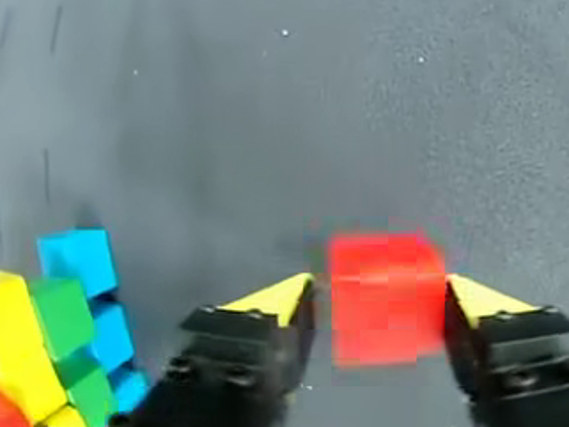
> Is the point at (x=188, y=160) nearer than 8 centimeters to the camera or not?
no
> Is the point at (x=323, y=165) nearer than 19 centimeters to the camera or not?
yes
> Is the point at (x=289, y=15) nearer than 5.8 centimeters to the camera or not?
no
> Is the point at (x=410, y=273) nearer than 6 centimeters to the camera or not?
no
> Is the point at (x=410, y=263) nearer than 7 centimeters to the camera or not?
no
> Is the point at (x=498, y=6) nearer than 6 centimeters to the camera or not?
no
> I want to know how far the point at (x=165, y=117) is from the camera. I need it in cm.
around 16.3 centimeters
